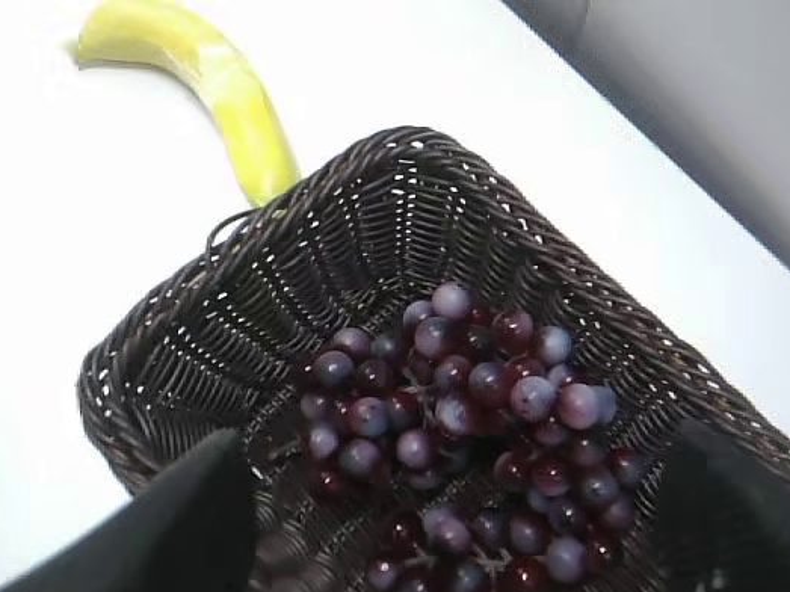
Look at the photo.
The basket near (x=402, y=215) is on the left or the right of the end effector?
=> Left, that's it.
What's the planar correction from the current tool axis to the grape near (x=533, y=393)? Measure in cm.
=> It's 3 centimetres to the right and 7 centimetres down.
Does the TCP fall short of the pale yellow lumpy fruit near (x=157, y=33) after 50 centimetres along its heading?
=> no
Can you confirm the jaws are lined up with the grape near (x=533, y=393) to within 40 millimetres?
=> no
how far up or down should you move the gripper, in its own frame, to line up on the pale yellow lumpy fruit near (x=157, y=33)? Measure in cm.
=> It's 5 centimetres up in the gripper's frame.
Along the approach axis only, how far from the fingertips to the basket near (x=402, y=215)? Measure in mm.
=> The basket near (x=402, y=215): 246 millimetres.
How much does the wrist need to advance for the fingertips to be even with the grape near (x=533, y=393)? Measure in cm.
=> Close to 16 centimetres.
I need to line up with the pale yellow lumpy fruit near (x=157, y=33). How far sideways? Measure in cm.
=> Estimate: 16 centimetres to the left.
